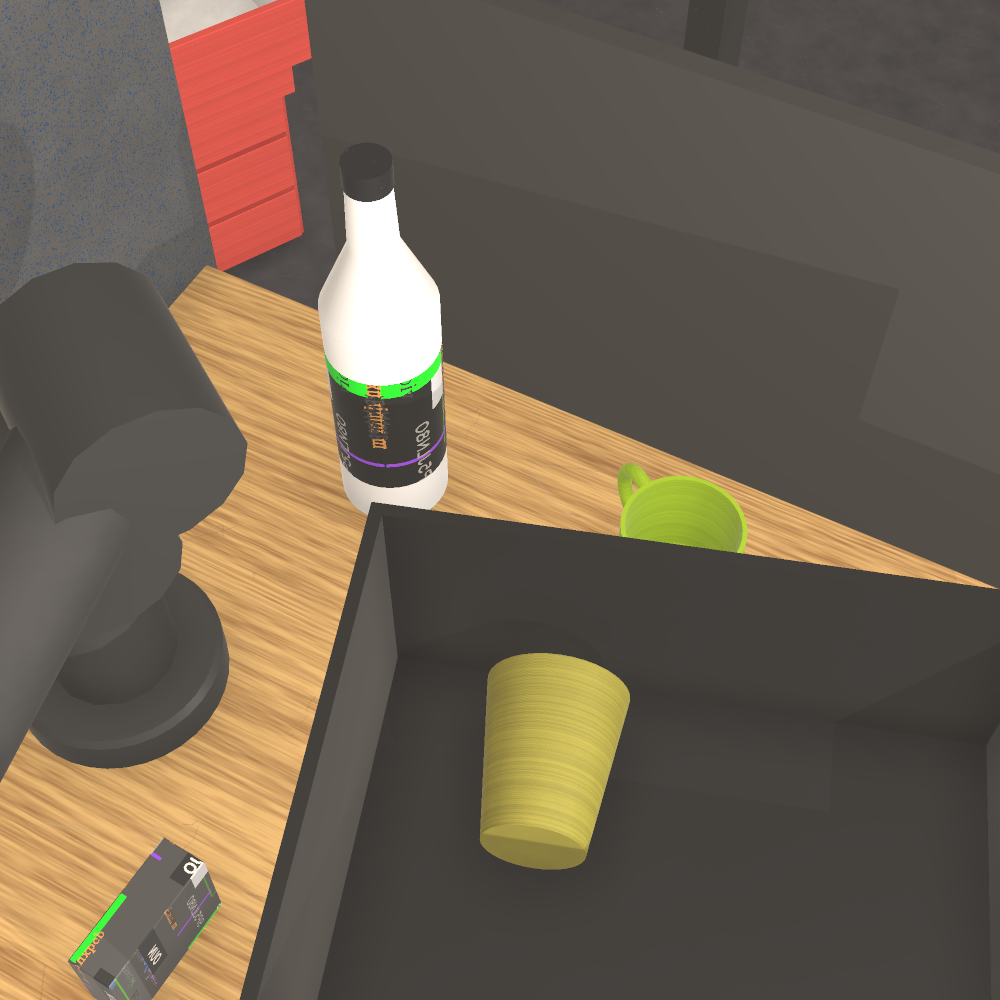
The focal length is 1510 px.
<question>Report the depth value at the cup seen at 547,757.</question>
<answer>About 869 mm.</answer>
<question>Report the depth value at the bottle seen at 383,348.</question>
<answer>About 915 mm.</answer>
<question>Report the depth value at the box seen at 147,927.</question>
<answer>About 828 mm.</answer>
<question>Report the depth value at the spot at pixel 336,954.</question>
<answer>About 885 mm.</answer>
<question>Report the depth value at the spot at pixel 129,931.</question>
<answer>About 827 mm.</answer>
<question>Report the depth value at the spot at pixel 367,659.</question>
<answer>About 881 mm.</answer>
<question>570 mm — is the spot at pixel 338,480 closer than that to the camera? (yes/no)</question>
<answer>no</answer>
